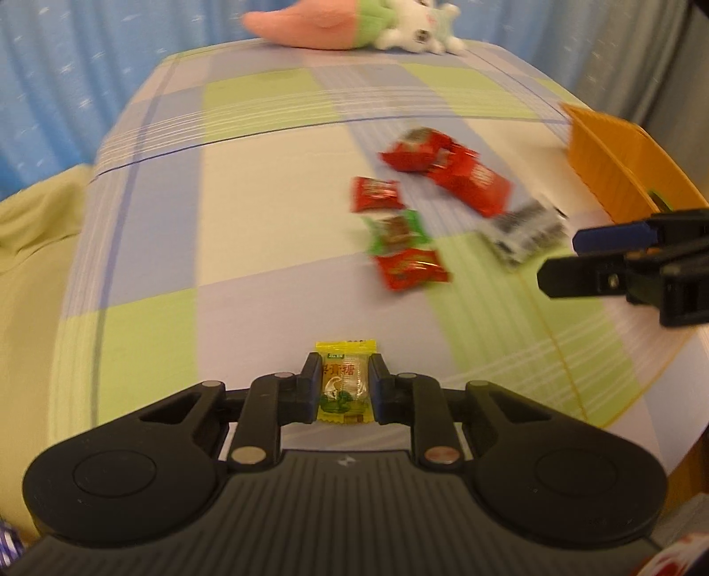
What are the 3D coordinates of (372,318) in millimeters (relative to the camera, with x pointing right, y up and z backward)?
(15, -23, -198)

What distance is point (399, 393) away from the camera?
0.349ft

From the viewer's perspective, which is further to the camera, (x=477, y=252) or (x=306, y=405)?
(x=477, y=252)

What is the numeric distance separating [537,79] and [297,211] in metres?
0.604

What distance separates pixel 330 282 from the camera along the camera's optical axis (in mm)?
210

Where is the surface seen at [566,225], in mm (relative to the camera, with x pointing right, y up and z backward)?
(204, 51, -256)

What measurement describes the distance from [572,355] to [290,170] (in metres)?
0.266

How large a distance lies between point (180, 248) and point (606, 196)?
407 mm

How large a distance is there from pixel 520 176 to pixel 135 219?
36.2cm

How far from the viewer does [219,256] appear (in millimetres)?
218

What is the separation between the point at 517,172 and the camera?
294 mm

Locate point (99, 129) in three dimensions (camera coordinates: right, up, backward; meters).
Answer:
(-0.629, 0.386, -0.603)

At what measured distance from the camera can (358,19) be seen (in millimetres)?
392

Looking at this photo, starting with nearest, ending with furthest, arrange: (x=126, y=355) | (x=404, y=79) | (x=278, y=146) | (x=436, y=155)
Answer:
(x=126, y=355) → (x=436, y=155) → (x=278, y=146) → (x=404, y=79)

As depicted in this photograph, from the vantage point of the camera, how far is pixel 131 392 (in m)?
0.160

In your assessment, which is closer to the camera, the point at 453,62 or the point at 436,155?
the point at 436,155

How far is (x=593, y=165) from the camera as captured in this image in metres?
0.269

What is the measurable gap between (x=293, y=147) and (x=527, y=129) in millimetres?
302

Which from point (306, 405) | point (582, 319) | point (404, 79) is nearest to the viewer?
point (306, 405)

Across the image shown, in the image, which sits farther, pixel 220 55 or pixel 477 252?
pixel 220 55

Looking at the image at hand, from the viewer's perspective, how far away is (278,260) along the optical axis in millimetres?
218

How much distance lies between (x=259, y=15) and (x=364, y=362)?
23.47 inches

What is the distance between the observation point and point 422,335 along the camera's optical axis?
0.631 ft
